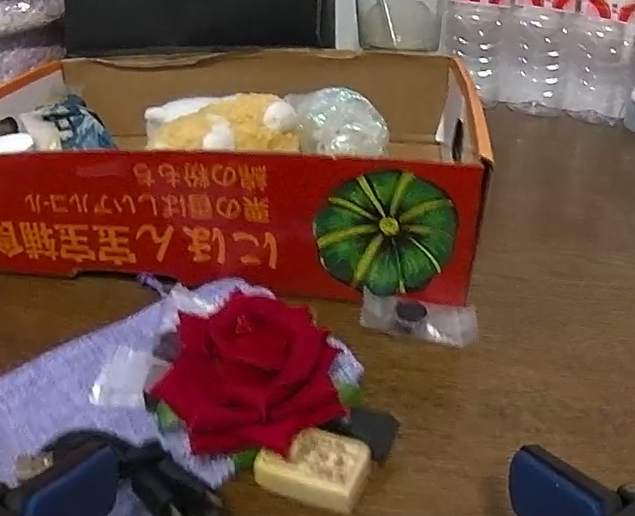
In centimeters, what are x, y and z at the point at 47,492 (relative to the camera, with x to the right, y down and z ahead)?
(-4.9, 4.2, 9.5)

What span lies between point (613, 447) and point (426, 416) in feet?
0.23

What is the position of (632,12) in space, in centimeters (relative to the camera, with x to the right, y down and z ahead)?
(29.6, -23.7, 48.0)

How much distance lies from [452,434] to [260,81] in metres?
0.33

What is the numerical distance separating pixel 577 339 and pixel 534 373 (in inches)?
1.39

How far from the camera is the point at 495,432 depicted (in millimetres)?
198

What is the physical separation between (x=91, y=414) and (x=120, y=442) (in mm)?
34

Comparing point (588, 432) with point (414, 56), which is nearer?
point (588, 432)

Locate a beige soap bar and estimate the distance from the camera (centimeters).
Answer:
[313, 469], 17.0 centimeters

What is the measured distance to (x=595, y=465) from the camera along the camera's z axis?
182 millimetres

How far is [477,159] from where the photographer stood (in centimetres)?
23.5

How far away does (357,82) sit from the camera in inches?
17.16

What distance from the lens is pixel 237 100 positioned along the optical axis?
1.145 ft

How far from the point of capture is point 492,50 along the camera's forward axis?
539mm

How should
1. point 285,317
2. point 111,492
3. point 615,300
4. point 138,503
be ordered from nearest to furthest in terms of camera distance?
point 111,492
point 138,503
point 285,317
point 615,300

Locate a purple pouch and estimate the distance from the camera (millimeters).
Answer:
(54, 412), 198 millimeters

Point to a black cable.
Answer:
(168,489)

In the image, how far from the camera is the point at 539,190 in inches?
15.19

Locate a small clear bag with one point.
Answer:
[419, 323]

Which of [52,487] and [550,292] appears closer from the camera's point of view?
[52,487]

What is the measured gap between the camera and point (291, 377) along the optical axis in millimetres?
176
